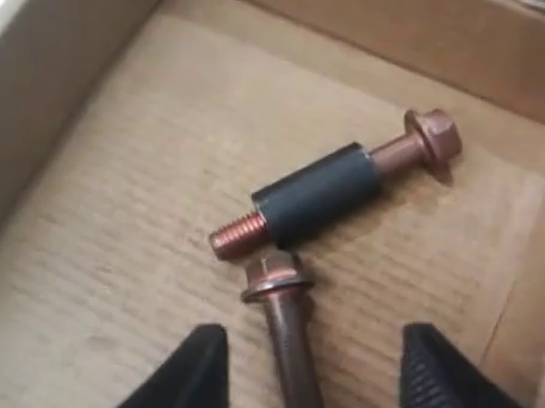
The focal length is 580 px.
The distance between the lens and the cardboard box at (79, 51) is 18 centimeters.
From the lens, the spot at pixel (377, 340) is about 16 centimeters away.
The camera is separated from the spot at pixel (500, 13) by 15 centimeters.
The spot at pixel (220, 203) lies at roughly 18 centimeters from the camera.
In camera coordinates, the spot at pixel (90, 229) has a depth of 18 centimeters.
Measured from the camera, the spot at pixel (311, 340) is 16 centimeters away.
The spot at pixel (90, 229) lies at a distance from the cardboard box at (79, 51) of about 5 centimeters.
From the look of it, the spot at pixel (140, 205) is 18 centimeters from the camera.
